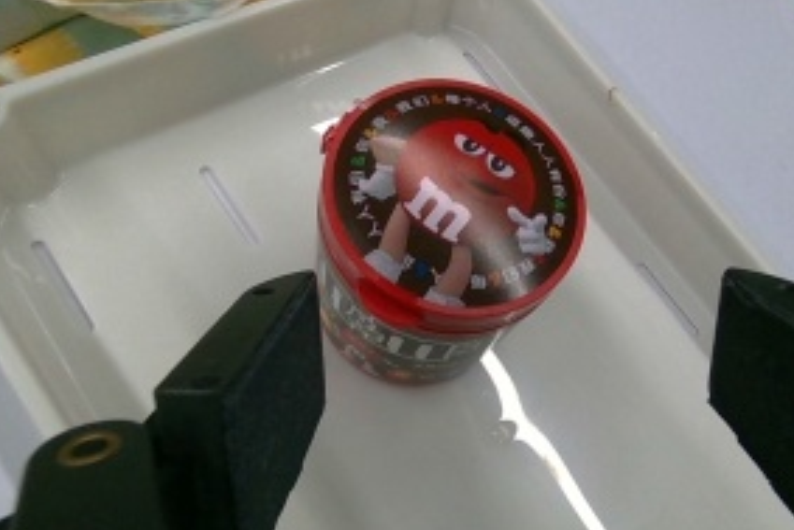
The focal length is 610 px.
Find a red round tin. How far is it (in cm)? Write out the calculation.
Location: (450, 208)
Edge pixels: (322, 226), (583, 235)
Span in pixels = √((583 - 322)² + (235 - 226)²) = 261 px
Physical span ≈ 6.2 cm
Depth = focal length · physical span / span in pixels = 610 · 6.2 / 261 = 14.5 cm
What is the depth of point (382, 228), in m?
0.14
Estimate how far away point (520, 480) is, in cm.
19.8
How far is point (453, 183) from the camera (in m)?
0.14
